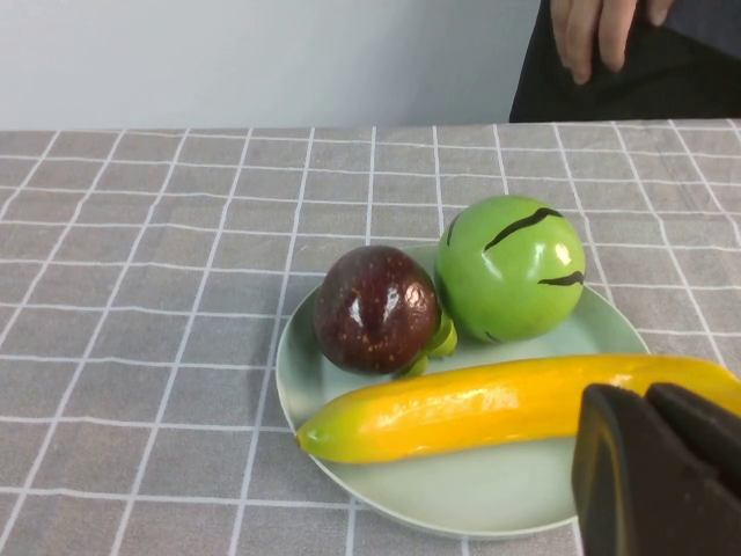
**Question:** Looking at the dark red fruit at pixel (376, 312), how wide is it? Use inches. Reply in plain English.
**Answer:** The breadth of the dark red fruit at pixel (376, 312) is about 2.4 in.

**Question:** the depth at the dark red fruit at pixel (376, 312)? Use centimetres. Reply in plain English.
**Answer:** Measured from the camera, the dark red fruit at pixel (376, 312) is 33.8 cm away.

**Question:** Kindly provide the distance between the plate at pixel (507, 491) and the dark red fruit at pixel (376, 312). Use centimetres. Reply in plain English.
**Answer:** The real-world distance between the plate at pixel (507, 491) and the dark red fruit at pixel (376, 312) is approximately 10.2 cm.

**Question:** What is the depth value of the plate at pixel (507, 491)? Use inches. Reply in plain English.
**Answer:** The range from the camera to the plate at pixel (507, 491) is 12.7 in.

